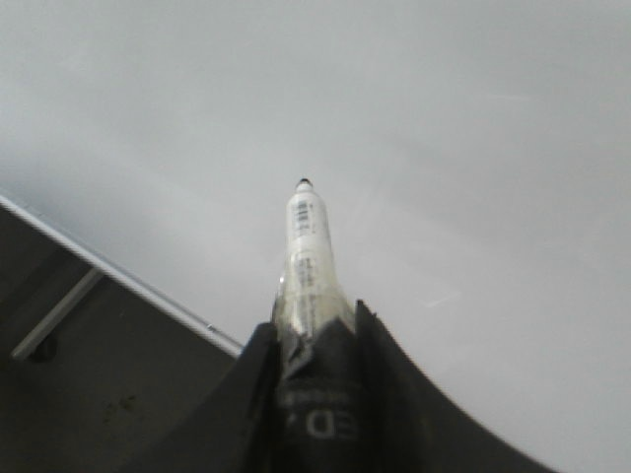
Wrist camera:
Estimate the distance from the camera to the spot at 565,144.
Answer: 26.2 cm
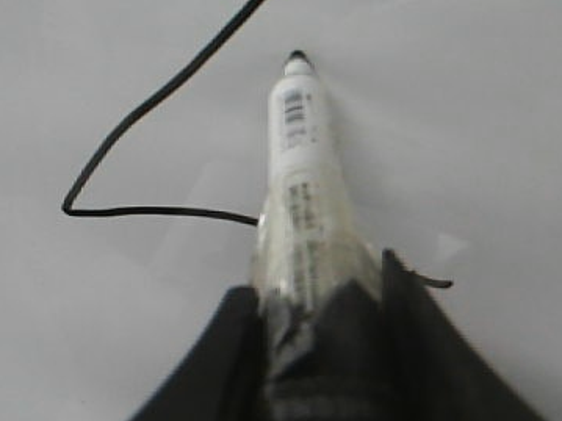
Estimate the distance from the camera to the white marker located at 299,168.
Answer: 15.6 cm
